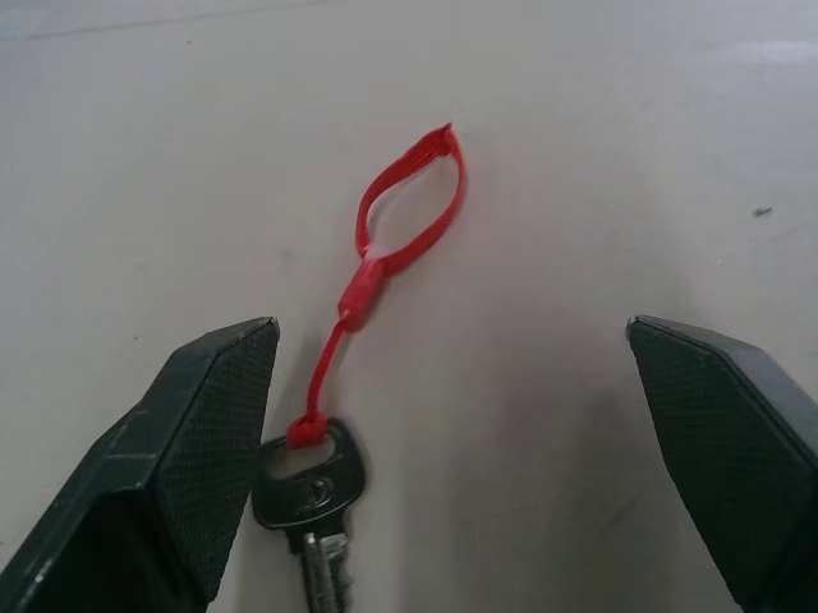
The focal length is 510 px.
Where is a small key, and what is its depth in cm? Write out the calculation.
Position in the image: (304, 505)
Edges: (254, 504), (342, 518)
Span in the image = √((342 − 254)² + (518 − 504)²) = 89 px
Actual span ≈ 1.8 cm
Depth = focal length × actual span / span in the image = 510 × 1.8 / 89 = 10.3 cm
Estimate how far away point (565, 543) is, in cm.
8.8
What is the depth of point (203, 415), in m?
0.068
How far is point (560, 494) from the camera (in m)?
0.093
